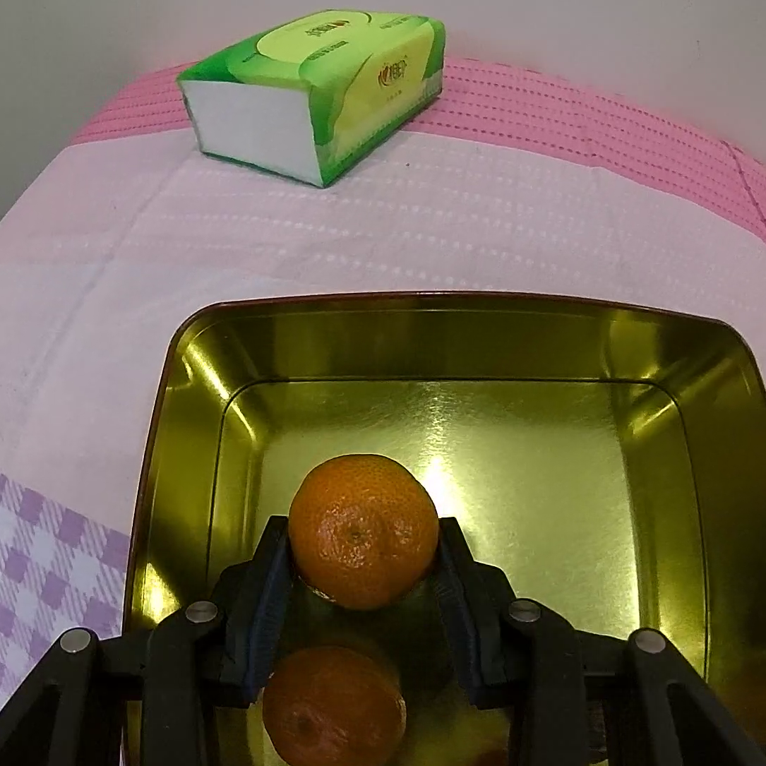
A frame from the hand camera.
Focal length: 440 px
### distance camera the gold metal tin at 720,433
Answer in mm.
around 112mm

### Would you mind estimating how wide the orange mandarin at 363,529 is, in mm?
around 39mm

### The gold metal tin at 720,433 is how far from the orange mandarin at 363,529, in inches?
around 4.9in

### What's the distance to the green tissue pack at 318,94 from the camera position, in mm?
around 148mm

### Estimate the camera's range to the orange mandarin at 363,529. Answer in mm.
around 101mm

